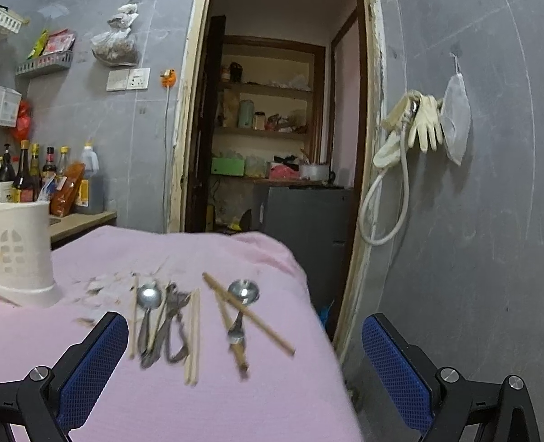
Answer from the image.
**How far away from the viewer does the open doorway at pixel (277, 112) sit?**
88 inches

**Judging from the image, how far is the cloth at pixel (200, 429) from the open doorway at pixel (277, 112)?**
92 inches

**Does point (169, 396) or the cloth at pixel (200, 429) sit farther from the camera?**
point (169, 396)

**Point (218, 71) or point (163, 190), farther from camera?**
point (218, 71)

